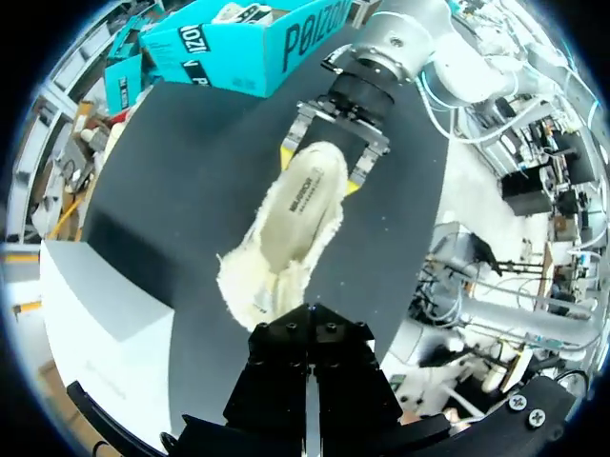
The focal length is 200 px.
the spot at (400, 163) camera range - 12.7 inches.
the spot at (339, 270) depth value - 11.6 inches.
the spot at (475, 225) camera depth - 50.1 inches.
the spot at (280, 104) distance from viewpoint - 11.5 inches.
the spot at (415, 279) depth estimate - 12.4 inches.
nearer item, the spot at (370, 364) vs the spot at (298, 237) - The spot at (370, 364).
